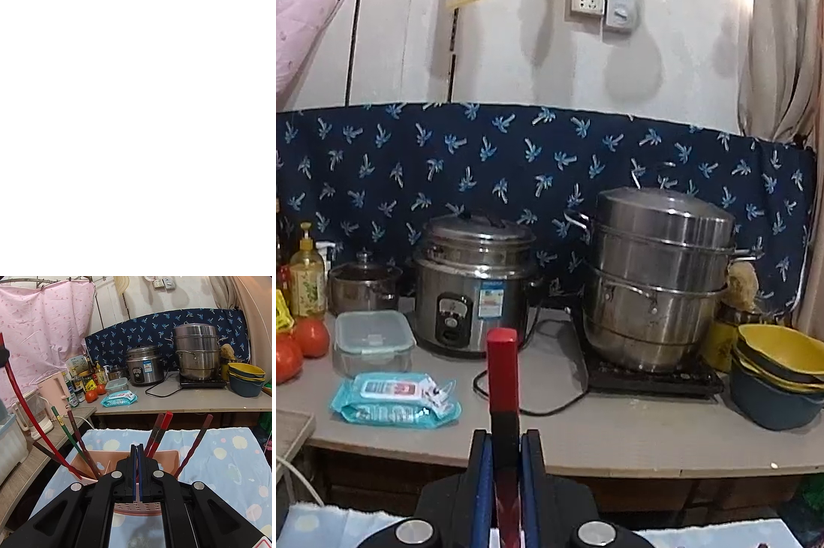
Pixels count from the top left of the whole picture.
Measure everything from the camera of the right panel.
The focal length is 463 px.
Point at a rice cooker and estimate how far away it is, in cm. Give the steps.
Position in the image: (474, 293)
Opposite edges: (416, 281), (527, 290)
Size in pixels = √((527 - 416)² + (290 - 281)²) = 111 px
Actual size ≈ 22.0 cm
Depth = focal length × actual size / size in pixels = 463 × 22.0 / 111 = 91.8 cm
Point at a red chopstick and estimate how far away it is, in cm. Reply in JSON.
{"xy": [502, 376], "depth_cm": 10.6}
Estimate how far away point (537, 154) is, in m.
1.045
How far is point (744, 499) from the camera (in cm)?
81.2
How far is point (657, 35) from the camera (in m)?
1.029
